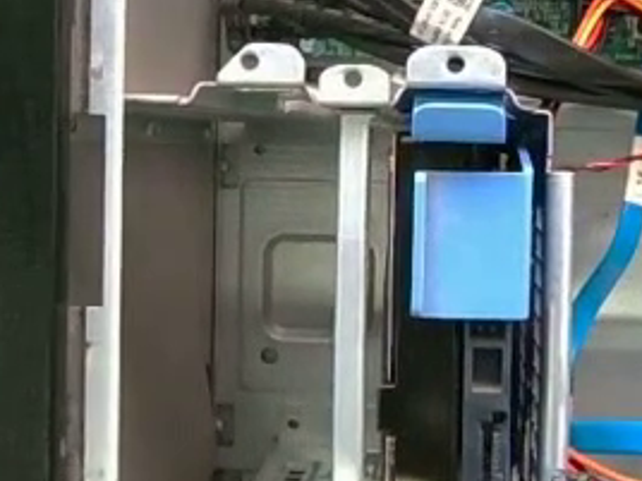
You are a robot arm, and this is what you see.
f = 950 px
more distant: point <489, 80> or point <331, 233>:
point <331, 233>
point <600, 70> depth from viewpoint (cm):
23.5
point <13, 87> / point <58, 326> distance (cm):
3.9
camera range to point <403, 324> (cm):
17.3
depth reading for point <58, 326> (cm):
16.2
